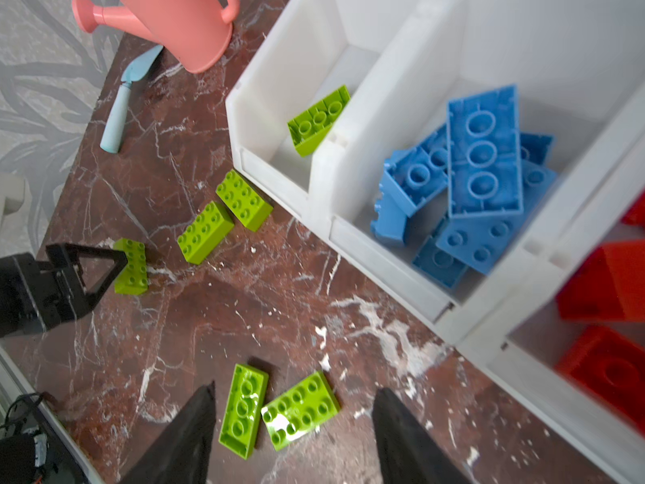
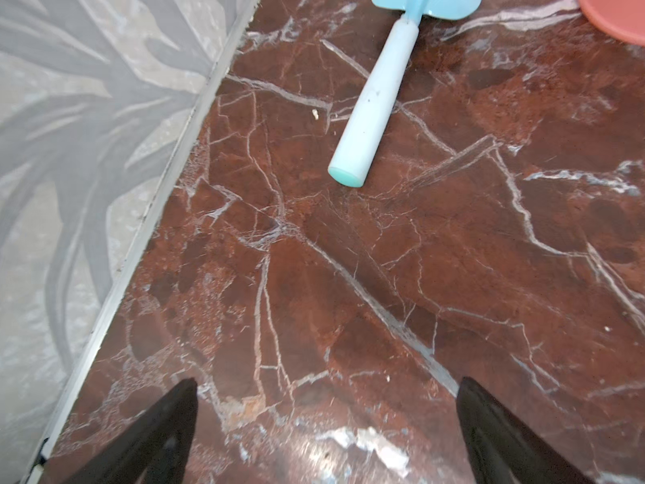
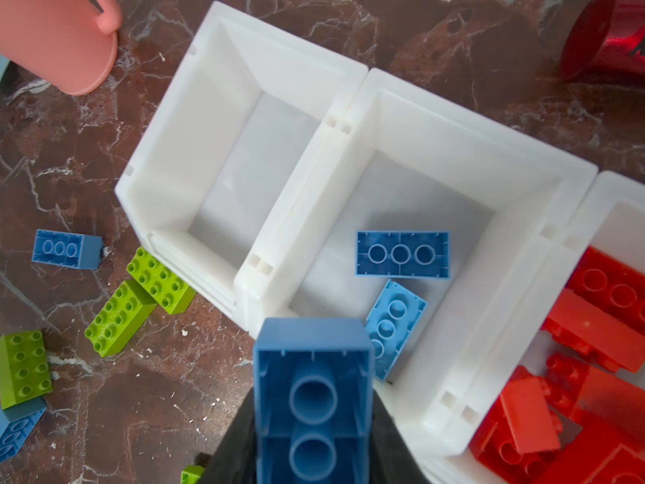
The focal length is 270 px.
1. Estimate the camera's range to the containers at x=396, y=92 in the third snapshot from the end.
roughly 18.2 centimeters
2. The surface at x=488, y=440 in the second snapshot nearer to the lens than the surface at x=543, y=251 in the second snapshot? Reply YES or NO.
YES
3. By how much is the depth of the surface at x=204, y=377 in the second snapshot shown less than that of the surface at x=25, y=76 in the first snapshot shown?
25.4 centimeters
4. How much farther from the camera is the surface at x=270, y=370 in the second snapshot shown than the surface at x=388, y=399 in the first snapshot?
9.8 centimeters
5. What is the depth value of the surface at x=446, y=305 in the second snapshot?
roughly 16.3 centimeters
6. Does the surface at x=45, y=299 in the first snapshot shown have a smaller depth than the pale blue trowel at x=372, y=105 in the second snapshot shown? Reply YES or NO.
NO
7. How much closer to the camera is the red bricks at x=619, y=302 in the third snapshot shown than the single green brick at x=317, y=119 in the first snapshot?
9.1 centimeters
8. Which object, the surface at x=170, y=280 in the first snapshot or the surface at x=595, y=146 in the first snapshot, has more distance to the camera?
the surface at x=170, y=280 in the first snapshot
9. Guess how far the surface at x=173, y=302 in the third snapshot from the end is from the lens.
roughly 30.6 centimeters
